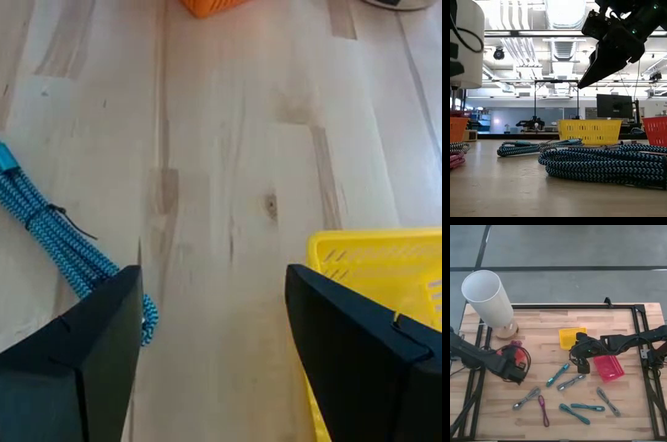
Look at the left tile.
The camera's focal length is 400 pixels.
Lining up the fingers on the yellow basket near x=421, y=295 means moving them 13 cm to the right and 7 cm down.
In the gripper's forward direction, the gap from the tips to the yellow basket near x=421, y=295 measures 11 cm.
